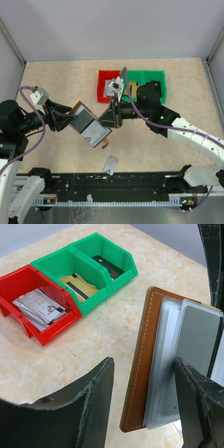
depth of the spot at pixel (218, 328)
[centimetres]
15.8
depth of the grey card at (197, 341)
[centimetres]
14.8
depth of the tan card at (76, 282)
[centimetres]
60.6
